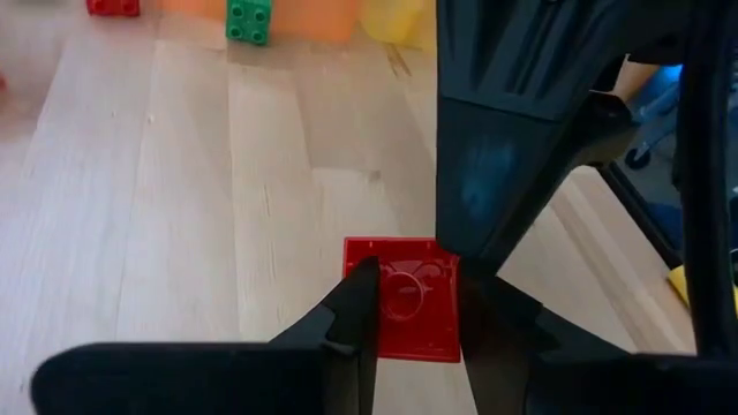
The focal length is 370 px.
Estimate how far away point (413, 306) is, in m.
0.098
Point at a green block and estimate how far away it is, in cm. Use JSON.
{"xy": [239, 30], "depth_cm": 28.1}
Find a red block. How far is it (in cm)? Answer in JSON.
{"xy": [419, 315], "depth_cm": 9.7}
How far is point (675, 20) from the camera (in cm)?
8.1
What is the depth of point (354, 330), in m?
0.065
